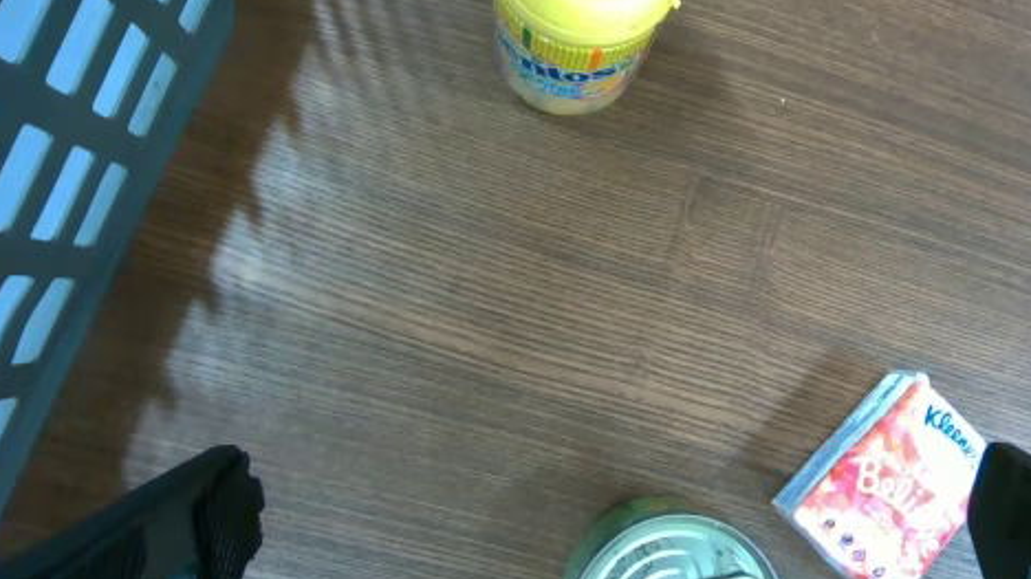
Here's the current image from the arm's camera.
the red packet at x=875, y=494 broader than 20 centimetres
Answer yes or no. No.
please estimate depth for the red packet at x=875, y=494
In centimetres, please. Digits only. 25.2
